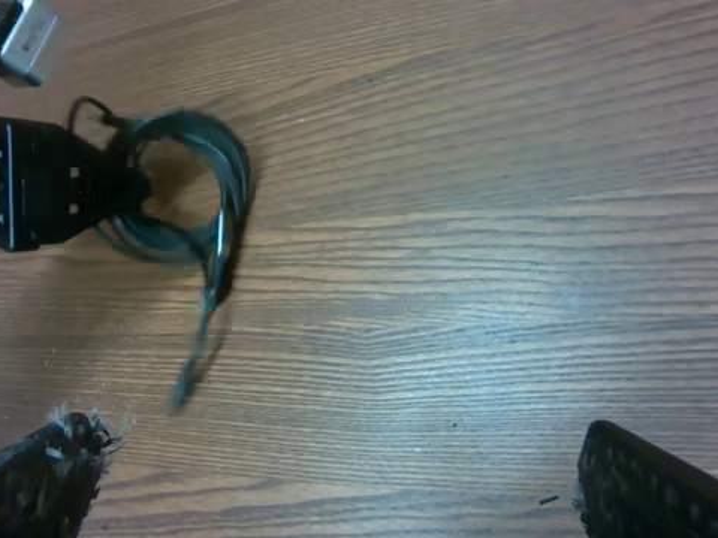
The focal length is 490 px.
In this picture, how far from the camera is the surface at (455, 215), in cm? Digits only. 30.1
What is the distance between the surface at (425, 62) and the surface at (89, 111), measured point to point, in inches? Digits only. 12.0
